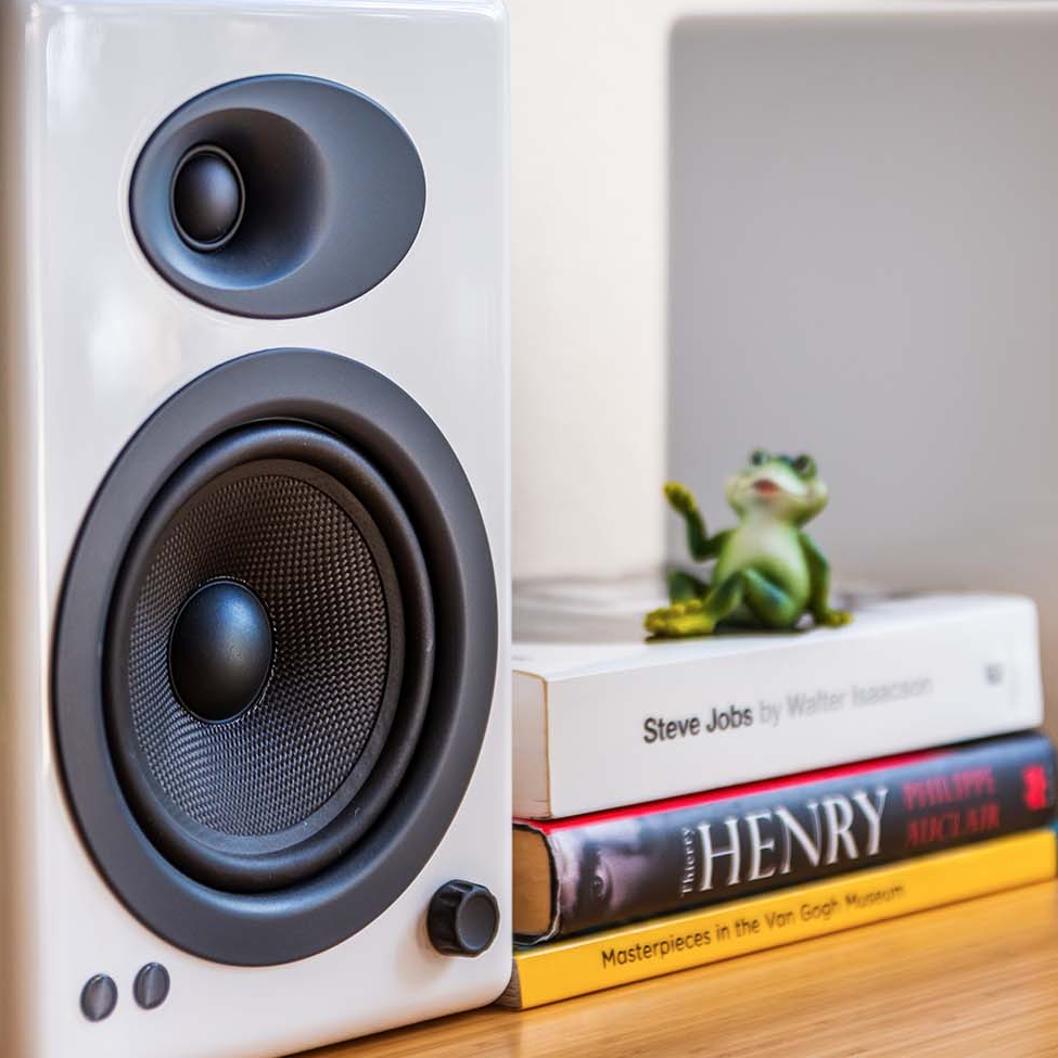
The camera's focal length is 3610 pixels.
What's the z-distance of the white hardcover book located at (753, 698) from the camera in centimeters? Answer in a sentence. Answer: It's about 104.6 centimeters away.
What's the z-distance of the yellow book located at (803, 910) from the camera in centimeters? Answer in a sentence. Answer: It's about 105.4 centimeters away.
What's the z-distance of point (748, 81) from the camera in centimeters? Answer in a sentence. Answer: It's about 120.6 centimeters away.
What's the z-distance of the black woofer cone located at (139, 704) from the camera in centimeters? Answer in a sentence. Answer: It's about 90.2 centimeters away.
What's the z-distance of point (1034, 214) from the camera in centimeters? Answer in a sentence. Answer: It's about 114.4 centimeters away.
